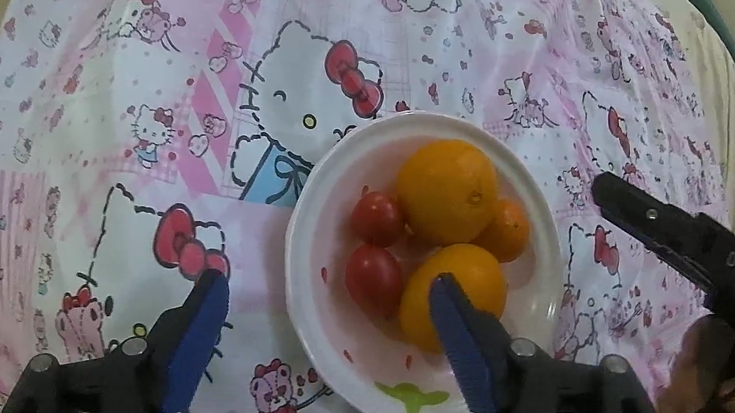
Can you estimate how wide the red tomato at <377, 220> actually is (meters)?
0.030

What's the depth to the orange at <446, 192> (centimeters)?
17.8

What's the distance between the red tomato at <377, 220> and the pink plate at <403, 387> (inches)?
3.9

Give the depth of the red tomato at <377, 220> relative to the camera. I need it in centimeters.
18.9

